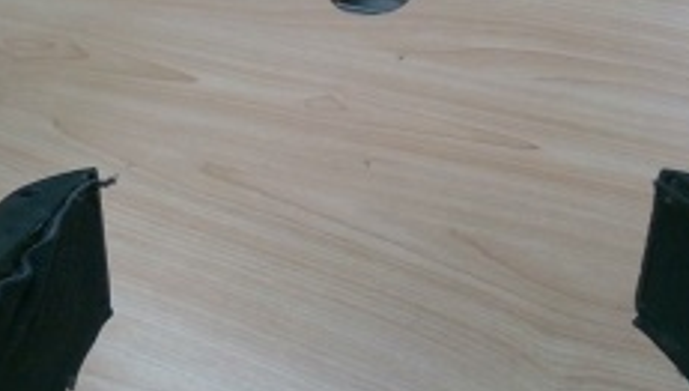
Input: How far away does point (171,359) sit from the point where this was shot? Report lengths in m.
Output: 0.238 m
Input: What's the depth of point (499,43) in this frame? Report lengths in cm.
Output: 34.2 cm
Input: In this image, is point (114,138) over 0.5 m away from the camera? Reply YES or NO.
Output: NO
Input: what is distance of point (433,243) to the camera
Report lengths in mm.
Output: 265 mm
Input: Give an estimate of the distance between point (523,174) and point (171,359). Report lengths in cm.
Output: 16.4 cm
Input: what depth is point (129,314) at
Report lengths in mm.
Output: 250 mm
